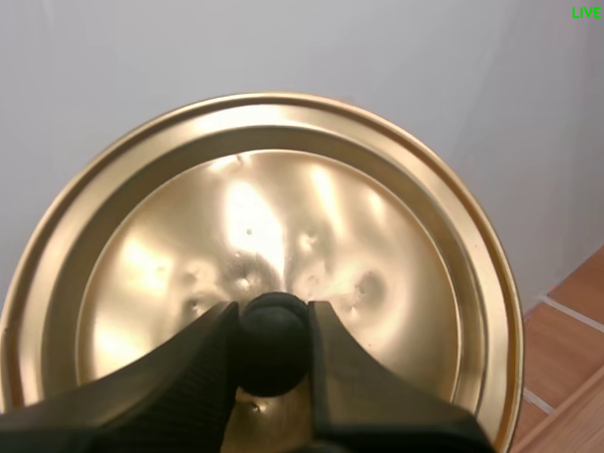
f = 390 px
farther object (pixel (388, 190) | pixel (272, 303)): Pixel (388, 190)
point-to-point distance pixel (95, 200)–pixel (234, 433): 4 in
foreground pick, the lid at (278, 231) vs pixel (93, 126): The lid at (278, 231)
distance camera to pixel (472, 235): 5 in
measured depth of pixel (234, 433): 5 in
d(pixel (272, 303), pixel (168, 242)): 2 in
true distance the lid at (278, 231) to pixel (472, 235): 3 in
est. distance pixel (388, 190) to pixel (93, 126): 11 in
